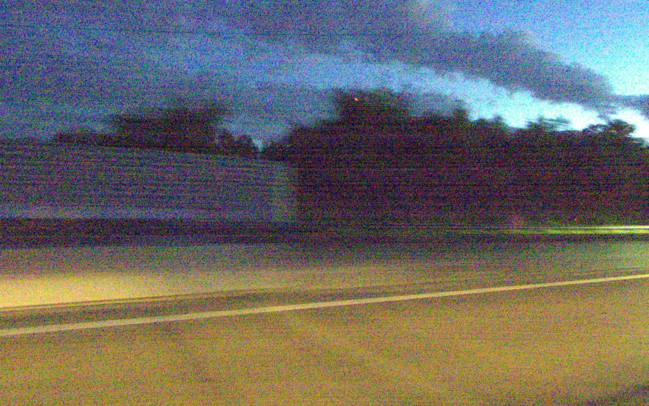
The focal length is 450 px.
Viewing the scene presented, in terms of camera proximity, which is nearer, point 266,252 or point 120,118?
point 266,252

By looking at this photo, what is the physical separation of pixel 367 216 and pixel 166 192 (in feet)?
53.1

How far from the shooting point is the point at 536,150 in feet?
154

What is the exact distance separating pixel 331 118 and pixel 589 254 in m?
29.5

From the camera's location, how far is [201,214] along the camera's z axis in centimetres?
2671

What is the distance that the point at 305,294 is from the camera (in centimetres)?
824

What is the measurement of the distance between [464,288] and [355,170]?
90.6 ft

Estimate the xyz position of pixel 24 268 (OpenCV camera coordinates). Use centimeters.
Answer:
(-424, 89, 652)

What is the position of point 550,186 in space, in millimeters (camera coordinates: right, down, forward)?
(24639, -1778, 48875)

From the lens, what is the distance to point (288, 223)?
1107 inches

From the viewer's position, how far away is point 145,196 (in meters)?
25.4

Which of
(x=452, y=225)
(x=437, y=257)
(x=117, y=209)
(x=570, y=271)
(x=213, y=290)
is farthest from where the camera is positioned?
(x=452, y=225)

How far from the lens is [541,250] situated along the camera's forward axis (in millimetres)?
12084

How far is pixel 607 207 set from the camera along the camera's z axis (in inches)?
2125

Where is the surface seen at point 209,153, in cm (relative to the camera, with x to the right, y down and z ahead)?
(-814, -335, 3267)

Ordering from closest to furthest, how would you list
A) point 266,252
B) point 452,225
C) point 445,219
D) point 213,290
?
point 213,290, point 266,252, point 452,225, point 445,219

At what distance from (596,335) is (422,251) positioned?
462 centimetres

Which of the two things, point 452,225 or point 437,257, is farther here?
point 452,225

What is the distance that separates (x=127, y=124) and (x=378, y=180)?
20.8 m

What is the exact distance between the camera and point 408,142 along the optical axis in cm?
4175

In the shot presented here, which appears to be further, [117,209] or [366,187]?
[366,187]

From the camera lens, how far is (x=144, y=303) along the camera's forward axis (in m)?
7.06

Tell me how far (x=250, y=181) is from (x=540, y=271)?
19.6m
